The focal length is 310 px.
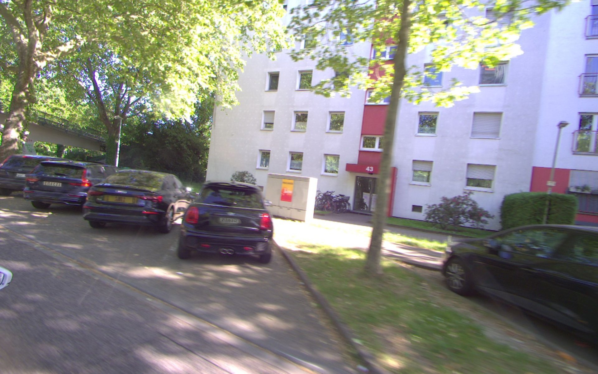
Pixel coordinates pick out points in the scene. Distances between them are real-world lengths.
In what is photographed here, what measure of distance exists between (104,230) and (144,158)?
3097 centimetres

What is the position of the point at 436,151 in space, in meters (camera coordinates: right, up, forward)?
(7.79, 2.39, 17.56)

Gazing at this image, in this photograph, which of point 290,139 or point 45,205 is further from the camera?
point 290,139

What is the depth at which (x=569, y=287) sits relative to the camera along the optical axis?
12.0 ft

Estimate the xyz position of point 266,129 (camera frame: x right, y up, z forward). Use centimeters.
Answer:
(-248, 464, 2260)

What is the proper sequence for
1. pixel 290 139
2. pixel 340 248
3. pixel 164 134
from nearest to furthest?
pixel 340 248 < pixel 290 139 < pixel 164 134

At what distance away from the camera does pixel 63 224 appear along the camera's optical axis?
7.25 meters

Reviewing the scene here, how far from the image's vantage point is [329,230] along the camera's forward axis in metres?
10.6

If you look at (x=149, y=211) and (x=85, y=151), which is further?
(x=85, y=151)

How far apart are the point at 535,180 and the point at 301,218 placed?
12.8 metres

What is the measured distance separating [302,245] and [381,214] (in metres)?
2.98

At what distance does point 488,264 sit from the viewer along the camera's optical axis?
4.79 metres

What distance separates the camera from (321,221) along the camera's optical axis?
505 inches

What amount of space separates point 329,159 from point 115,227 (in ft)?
49.0

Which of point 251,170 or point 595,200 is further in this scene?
point 251,170

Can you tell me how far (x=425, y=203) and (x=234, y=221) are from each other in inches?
588

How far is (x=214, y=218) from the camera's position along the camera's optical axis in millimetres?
5037

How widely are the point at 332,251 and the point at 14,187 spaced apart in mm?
10677

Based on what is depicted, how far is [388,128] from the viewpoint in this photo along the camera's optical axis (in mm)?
5103

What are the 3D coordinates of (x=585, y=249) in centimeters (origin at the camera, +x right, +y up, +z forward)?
(343, -63, 370)

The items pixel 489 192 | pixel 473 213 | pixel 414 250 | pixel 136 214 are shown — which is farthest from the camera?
pixel 489 192

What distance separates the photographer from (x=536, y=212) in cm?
1150

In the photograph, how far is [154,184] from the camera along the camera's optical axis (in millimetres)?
7137
